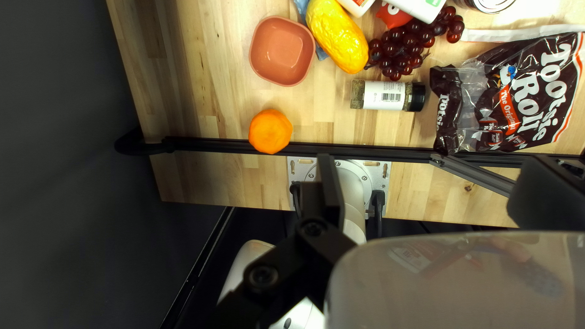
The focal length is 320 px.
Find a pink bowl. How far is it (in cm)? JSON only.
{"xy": [282, 51], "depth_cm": 49.6}
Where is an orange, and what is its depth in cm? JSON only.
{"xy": [271, 131], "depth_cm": 52.0}
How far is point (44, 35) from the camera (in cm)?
45.3
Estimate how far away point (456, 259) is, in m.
0.072
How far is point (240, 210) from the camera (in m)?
1.139
